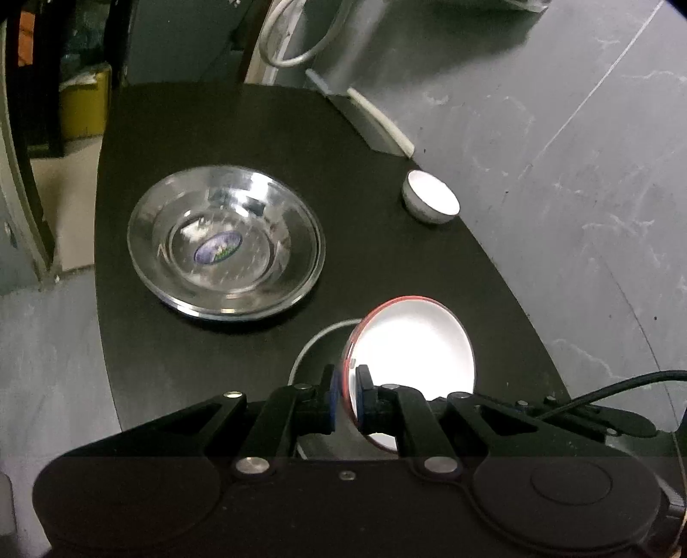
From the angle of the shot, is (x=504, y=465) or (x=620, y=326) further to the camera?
(x=620, y=326)

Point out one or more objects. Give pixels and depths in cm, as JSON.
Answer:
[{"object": "sticker", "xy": [217, 248], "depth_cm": 25.6}]

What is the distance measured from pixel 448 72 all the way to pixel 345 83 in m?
0.282

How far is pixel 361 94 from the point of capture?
1.909ft

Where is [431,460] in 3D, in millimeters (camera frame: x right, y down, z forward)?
(17, 34, 58)

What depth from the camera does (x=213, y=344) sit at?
22.0 centimetres

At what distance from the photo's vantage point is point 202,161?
0.314m

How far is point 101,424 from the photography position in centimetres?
65.5

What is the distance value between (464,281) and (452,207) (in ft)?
0.350

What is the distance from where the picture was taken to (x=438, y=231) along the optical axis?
1.393 ft

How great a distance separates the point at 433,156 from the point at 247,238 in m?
0.368

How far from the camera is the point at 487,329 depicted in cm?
36.2

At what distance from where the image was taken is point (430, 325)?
7.85 inches

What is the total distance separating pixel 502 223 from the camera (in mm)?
426

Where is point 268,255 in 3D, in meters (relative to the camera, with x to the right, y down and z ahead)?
(-0.070, -0.034, 0.273)

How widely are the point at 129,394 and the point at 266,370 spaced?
10.4 centimetres

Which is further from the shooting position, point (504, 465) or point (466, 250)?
point (466, 250)
